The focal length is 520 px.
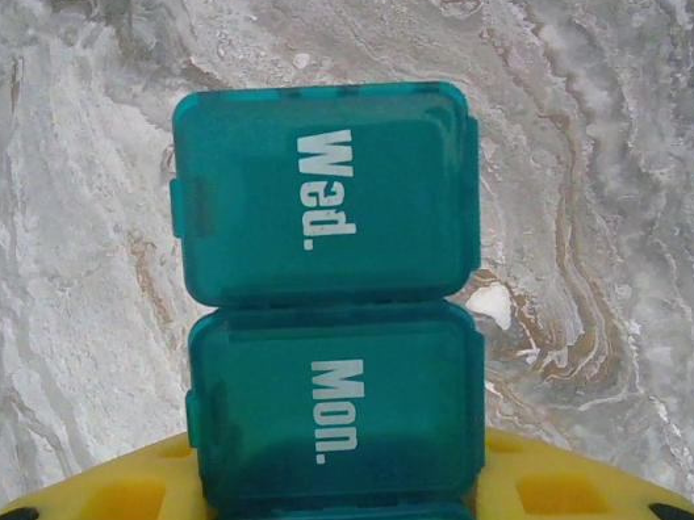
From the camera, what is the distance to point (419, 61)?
27.4cm

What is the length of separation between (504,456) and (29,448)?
353mm

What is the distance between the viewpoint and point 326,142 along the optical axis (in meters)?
0.065

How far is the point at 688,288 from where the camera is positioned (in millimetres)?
210

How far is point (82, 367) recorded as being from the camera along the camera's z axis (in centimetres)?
32.3

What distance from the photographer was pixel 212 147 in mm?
66

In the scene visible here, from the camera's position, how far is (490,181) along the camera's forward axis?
24.8cm

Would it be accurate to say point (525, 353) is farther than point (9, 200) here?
No

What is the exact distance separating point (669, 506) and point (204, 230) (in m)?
0.068

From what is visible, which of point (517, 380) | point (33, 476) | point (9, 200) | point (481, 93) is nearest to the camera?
point (517, 380)

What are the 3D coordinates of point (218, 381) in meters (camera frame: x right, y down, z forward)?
(-0.017, 0.016, 0.068)

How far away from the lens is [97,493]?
6.9 centimetres

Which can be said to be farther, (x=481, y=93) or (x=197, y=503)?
(x=481, y=93)

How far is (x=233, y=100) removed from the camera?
0.215 feet

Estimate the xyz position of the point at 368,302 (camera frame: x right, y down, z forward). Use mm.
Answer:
(3, 6, 69)

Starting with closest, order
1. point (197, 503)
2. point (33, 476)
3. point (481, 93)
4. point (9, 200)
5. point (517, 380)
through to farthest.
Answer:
point (197, 503)
point (517, 380)
point (481, 93)
point (33, 476)
point (9, 200)

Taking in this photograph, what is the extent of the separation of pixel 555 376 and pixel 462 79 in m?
0.151

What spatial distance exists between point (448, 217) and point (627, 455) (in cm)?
19.1

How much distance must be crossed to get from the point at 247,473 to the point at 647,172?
0.220 metres

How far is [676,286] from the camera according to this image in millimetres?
211

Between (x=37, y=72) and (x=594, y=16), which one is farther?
(x=37, y=72)

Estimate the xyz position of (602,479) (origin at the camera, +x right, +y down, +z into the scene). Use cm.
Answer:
(3.4, 3.0, 6.9)
